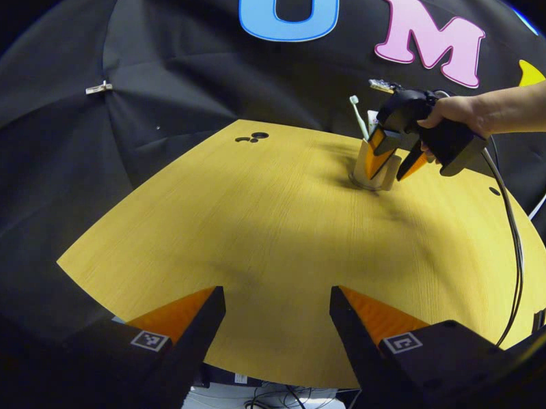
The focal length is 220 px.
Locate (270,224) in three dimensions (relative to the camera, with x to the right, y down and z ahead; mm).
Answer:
(-4, 36, 348)

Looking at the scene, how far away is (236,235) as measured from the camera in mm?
324

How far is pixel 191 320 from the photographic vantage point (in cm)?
10.3

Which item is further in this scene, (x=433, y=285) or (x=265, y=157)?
(x=265, y=157)

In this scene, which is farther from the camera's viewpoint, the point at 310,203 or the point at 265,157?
the point at 265,157

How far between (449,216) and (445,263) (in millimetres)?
165

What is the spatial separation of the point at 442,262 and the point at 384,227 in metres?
0.134

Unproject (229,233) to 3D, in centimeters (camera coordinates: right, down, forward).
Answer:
(-6.7, 5.1, 32.6)

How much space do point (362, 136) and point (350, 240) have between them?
1.693ft

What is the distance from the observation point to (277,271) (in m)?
0.277

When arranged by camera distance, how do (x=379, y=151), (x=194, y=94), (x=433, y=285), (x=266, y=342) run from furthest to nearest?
(x=194, y=94)
(x=379, y=151)
(x=433, y=285)
(x=266, y=342)

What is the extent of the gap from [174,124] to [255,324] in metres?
0.719

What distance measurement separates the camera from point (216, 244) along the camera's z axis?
30.8 cm

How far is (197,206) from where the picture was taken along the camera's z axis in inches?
14.69

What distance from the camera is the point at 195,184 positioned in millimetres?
428

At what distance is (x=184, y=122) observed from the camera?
66.7 centimetres

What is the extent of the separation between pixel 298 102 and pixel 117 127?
1.985ft

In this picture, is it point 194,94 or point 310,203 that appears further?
point 194,94

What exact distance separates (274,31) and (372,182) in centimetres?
53.3

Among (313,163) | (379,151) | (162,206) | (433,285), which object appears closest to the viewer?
(433,285)

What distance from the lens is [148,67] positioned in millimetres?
494

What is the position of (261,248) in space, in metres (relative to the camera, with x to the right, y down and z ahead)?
(-0.017, 0.071, 0.309)

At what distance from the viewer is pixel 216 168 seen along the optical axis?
47.9 centimetres
